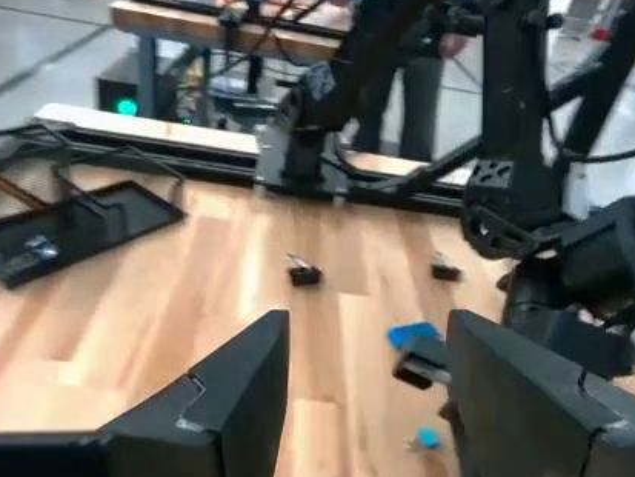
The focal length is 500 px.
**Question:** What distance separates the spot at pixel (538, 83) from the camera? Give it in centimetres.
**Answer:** 39.3cm

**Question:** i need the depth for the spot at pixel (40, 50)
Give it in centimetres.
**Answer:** 353.7cm

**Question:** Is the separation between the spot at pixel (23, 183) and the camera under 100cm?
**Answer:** yes

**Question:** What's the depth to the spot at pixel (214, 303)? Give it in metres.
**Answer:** 0.480m

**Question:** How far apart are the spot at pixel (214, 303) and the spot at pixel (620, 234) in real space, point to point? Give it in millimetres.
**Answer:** 345mm

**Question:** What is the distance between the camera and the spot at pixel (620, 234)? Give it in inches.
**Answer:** 12.9in

